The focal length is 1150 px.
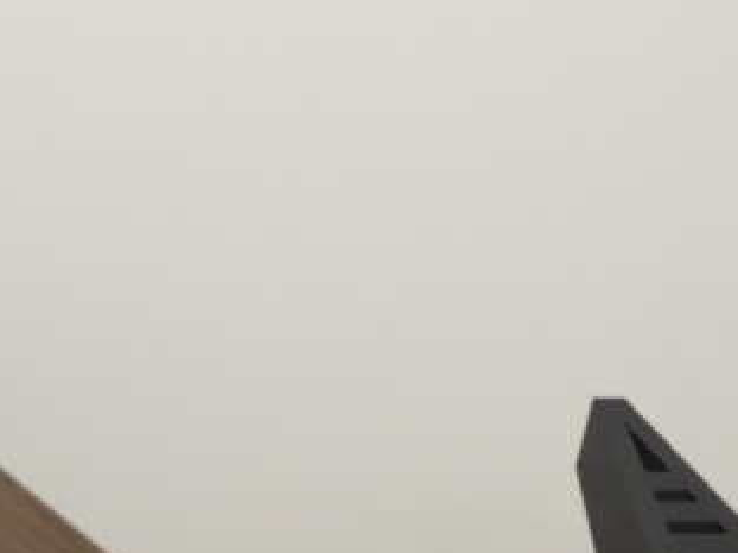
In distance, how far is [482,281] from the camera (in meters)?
0.441

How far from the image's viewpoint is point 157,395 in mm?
470

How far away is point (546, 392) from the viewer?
477 mm

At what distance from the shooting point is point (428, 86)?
0.392m

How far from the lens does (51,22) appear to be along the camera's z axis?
372 mm
